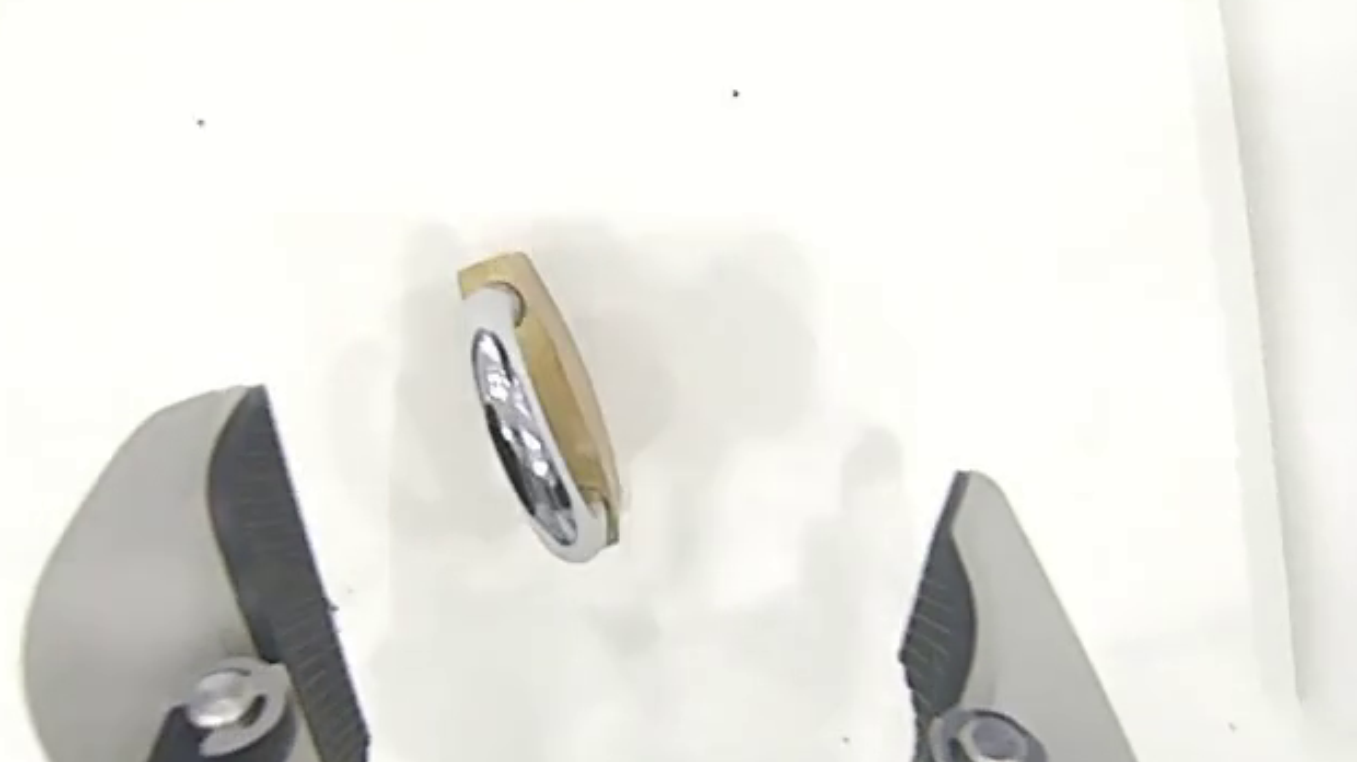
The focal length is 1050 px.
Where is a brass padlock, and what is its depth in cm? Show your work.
Location: (539, 414)
Edges: (486, 426), (594, 391)
Size in pixels = sqrt((594 - 486)^2 + (426 - 391)^2) = 114 px
Physical size ≈ 1.7 cm
Depth = focal length * physical size / size in pixels = 1050 * 1.7 / 114 = 15.7 cm
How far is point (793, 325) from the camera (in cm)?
18.1
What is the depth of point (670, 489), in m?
0.19
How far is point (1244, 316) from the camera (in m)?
0.18
